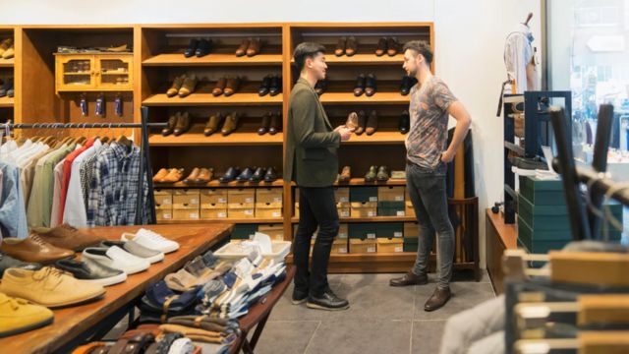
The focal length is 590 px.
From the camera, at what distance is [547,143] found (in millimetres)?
4160

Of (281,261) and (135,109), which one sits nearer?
(281,261)

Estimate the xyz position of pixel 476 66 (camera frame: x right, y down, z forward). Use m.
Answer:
(1.29, -0.88, 4.73)

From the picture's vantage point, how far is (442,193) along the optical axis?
3.68 metres

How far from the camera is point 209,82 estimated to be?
512 centimetres

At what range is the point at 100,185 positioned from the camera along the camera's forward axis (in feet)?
11.1

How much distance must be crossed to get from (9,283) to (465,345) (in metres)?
1.27

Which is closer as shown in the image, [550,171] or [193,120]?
[550,171]

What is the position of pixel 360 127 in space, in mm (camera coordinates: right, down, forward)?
(370, -401, 4793)

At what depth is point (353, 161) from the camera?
5039mm

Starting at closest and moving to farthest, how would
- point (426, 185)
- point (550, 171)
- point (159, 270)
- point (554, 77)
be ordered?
point (159, 270) → point (550, 171) → point (426, 185) → point (554, 77)

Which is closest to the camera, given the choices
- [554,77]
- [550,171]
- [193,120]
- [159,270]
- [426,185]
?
[159,270]

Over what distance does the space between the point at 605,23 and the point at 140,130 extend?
342cm

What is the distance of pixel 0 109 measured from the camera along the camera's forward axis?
524cm

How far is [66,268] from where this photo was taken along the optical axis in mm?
1858

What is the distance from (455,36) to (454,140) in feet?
4.92

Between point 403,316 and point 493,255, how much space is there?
2.87 feet

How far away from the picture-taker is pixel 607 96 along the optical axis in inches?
120

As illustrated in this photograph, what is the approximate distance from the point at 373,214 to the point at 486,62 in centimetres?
151

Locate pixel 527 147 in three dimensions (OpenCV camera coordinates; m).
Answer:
(1.21, -0.17, 3.37)

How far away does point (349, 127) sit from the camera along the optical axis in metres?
3.73

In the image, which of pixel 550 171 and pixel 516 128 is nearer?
pixel 550 171

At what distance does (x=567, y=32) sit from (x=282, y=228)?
2493 mm
